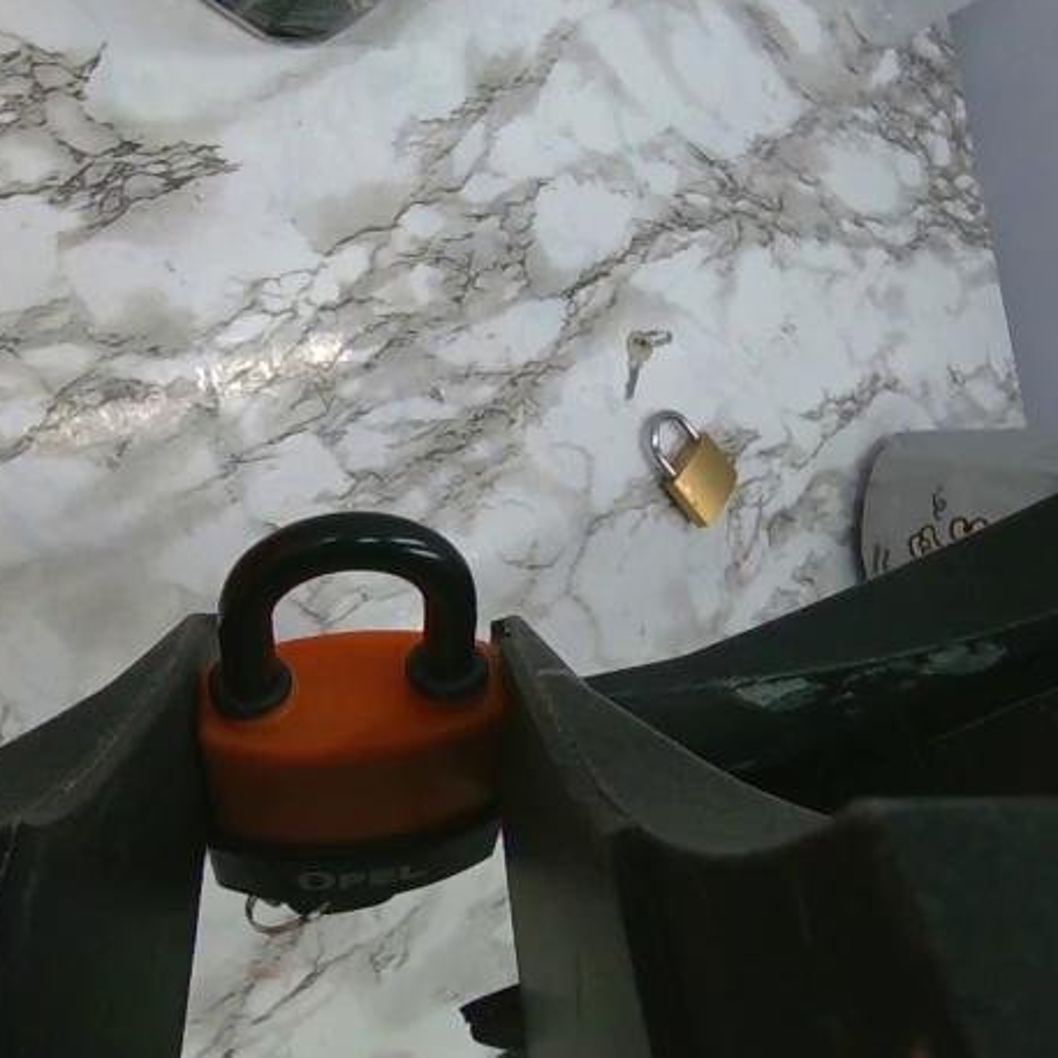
Estimate depth: the orange-and-black padlock located at (348, 753). ~113mm
What length does the small brass padlock located at (693, 471) have? ~59mm
What distance separates the small brass padlock located at (693, 471) from the camera? ~440mm
